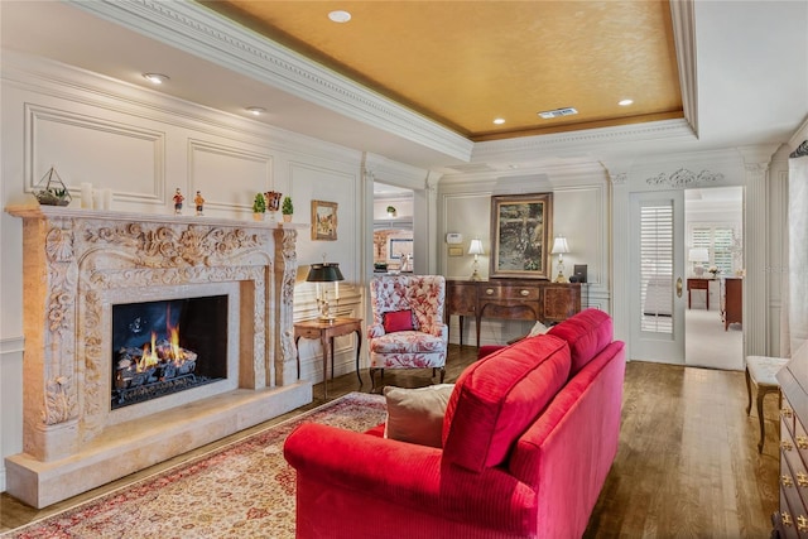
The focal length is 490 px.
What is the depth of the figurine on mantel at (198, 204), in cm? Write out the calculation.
Edges: (200, 191), (197, 215)
Actual span ~ 18.0 cm
Span in pixels = sqrt((200 - 197)**2 + (215 - 191)**2) = 24 px
Distance from the camera = focal length * actual span / span in pixels = 490 * 18.0 / 24 = 367.5 cm
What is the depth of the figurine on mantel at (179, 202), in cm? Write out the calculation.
Edges: (180, 188), (175, 213)
Actual span ~ 17.9 cm
Span in pixels = sqrt((180 - 175)**2 + (213 - 188)**2) = 25 px
Distance from the camera = focal length * actual span / span in pixels = 490 * 17.9 / 25 = 350.8 cm
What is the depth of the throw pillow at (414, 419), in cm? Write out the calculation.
Edges: (383, 390), (453, 390)
Actual span ~ 25.2 cm
Span in pixels = 453 - 383 = 70 px
Distance from the camera = focal length * actual span / span in pixels = 490 * 25.2 / 70 = 176.4 cm
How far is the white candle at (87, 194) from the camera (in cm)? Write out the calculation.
Edges: (86, 182), (86, 209)
Actual span ~ 16.0 cm
Span in pixels = 209 - 182 = 27 px
Distance from the camera = focal length * actual span / span in pixels = 490 * 16.0 / 27 = 290.4 cm
